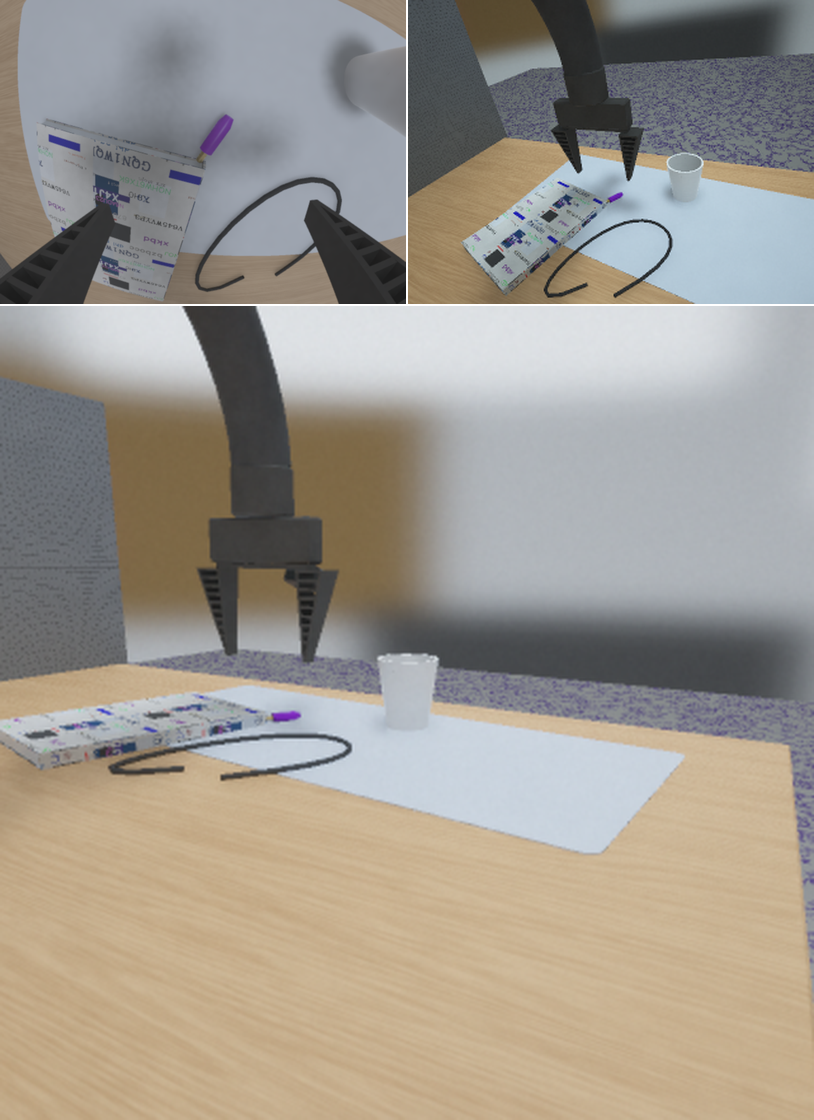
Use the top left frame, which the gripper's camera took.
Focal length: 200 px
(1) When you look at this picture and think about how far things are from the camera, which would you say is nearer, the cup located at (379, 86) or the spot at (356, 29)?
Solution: The cup located at (379, 86), by the look of it.
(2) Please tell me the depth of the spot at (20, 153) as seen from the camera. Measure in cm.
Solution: Estimated at 17.5 cm.
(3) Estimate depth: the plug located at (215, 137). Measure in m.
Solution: Around 0.150 m.
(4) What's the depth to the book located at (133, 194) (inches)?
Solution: 6.6 in or so.
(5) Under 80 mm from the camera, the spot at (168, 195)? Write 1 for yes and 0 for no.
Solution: 0
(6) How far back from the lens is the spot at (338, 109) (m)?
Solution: Approximately 0.148 m.
